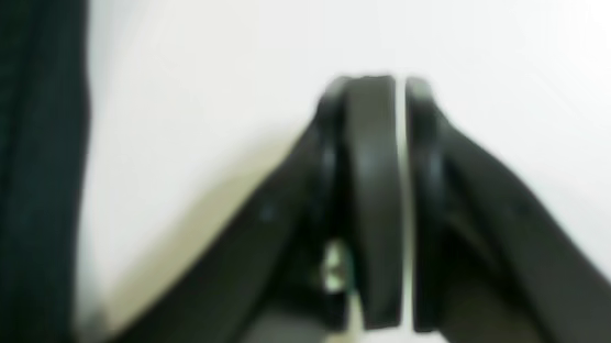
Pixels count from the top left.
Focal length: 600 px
How far does point x=439, y=154 lie from the point of view of this shot, in cm? Don't use digits.
Answer:
Nine centimetres
When you look at this photo, can you tell me which of the two, point x=482, y=186 or point x=528, y=52, is positioned farther away from the camera that took it?
Answer:
Point x=528, y=52
Depth of point x=587, y=117 from the viewer, in cm? Don't use digits.
Answer:
Thirteen centimetres
what depth is point x=39, y=126 at
In cm, please. Don't use digits.
Answer:
Fifteen centimetres
I want to know how far point x=204, y=57 is from the camera. In cm, please. Don't use digits.
Answer:
Fifteen centimetres
Please report the distance between the lens and point x=286, y=111. In cm, please. Don't use digits.
Answer:
Fourteen centimetres
Next, the distance between point x=528, y=52 and point x=482, y=186. In cm, please. Don't use digits.
Answer:
Six centimetres
Estimate the true distance between point x=204, y=57 and point x=439, y=154. In cm, please. Don't use digits.
Answer:
Eight centimetres
